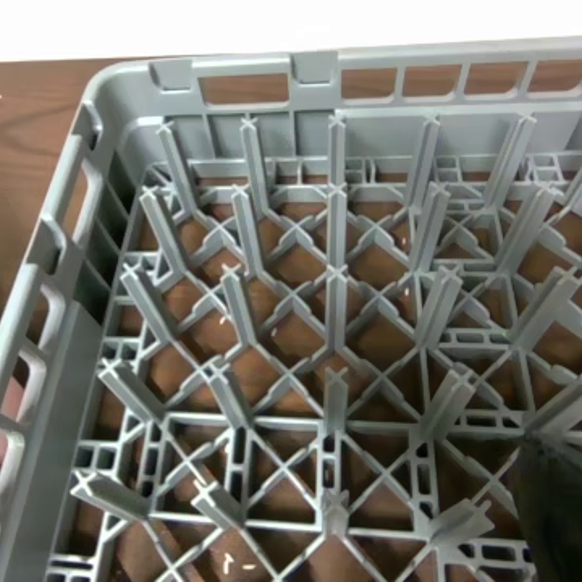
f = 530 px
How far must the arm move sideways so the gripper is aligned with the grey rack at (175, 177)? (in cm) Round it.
I'd say 5 centimetres to the left.

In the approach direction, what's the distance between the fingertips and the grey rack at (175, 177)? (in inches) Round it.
Approximately 12 inches.

